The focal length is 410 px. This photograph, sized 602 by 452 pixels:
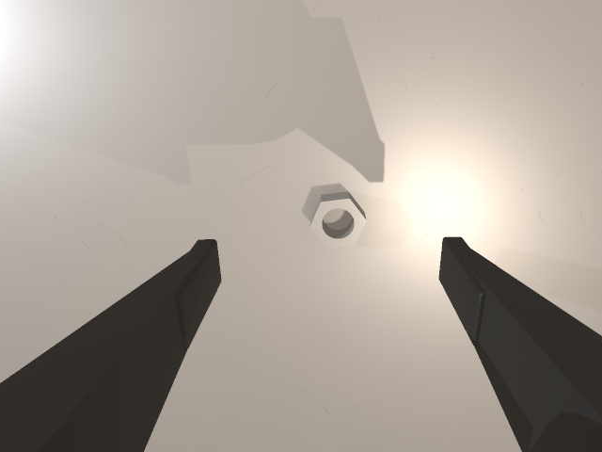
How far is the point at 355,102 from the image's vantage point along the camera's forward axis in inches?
7.96

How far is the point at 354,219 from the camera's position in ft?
0.686

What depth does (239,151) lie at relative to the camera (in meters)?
0.215

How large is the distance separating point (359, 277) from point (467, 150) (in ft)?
0.300

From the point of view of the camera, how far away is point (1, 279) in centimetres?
25.1

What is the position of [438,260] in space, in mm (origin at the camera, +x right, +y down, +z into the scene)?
(79, 20, 229)

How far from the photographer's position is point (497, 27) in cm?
18.6

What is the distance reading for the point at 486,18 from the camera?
18.5 cm

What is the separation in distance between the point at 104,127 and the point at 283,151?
0.299ft

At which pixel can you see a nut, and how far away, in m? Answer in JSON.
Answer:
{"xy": [340, 234], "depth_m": 0.218}

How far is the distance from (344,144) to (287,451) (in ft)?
0.705

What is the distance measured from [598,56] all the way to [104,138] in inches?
9.74

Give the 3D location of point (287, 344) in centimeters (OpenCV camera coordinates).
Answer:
(-0.8, 7.3, 25.5)

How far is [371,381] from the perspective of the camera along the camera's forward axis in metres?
0.261

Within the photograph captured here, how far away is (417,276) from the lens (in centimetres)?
23.3
